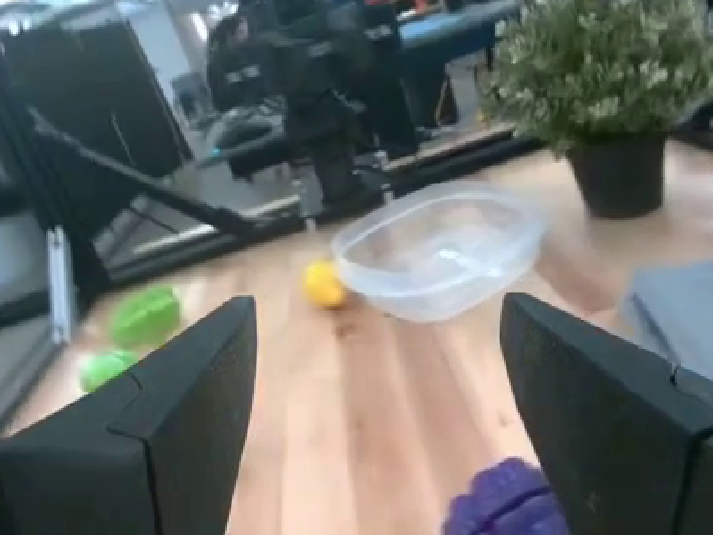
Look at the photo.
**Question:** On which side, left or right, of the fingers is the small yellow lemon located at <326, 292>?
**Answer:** left

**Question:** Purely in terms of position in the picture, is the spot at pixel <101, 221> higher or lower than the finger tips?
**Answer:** higher

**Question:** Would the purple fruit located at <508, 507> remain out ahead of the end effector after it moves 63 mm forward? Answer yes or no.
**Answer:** yes

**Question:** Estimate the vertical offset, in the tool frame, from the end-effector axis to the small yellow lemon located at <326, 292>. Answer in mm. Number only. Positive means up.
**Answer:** -192

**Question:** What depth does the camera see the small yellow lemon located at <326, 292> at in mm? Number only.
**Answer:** 522

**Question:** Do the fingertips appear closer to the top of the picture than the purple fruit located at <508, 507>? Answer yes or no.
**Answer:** yes

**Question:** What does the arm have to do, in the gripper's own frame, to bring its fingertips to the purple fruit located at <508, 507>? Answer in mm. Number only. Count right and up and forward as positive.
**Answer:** 63, -136, 82

